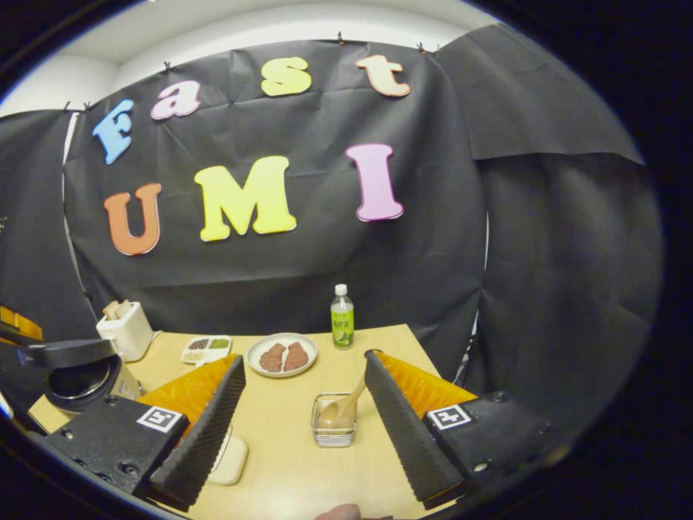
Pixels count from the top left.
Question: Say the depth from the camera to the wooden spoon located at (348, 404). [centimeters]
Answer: 34.1

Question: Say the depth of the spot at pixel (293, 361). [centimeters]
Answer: 58.1

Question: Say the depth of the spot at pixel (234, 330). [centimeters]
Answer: 84.2

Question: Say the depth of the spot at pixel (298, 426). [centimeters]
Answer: 36.9

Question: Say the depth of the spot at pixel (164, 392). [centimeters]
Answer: 7.2

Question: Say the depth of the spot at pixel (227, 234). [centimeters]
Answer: 77.7

